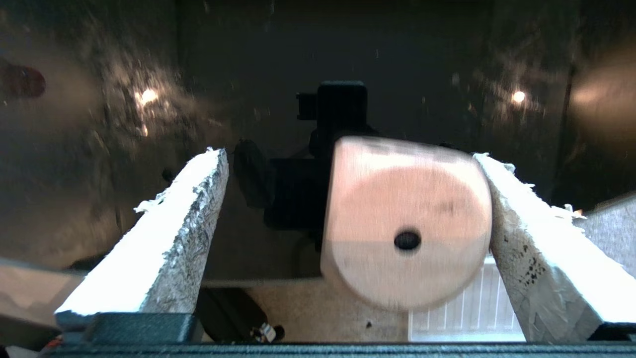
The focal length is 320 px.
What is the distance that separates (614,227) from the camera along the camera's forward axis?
0.599m

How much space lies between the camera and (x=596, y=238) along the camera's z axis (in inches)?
23.80

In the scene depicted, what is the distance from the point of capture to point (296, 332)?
664 mm

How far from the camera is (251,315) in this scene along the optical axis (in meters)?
0.667

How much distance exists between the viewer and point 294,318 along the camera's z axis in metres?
0.659

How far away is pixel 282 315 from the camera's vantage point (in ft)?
2.160

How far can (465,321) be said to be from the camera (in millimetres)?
647
